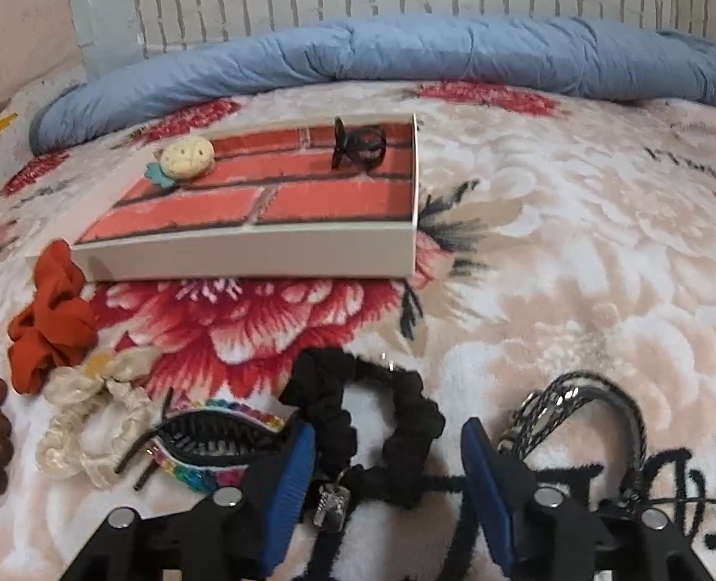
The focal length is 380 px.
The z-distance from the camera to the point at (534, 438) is 125 mm.
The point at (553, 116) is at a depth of 462 mm.
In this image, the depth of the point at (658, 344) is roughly 148 mm.
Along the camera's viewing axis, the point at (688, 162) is 370 mm out.
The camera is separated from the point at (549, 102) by 547 mm.
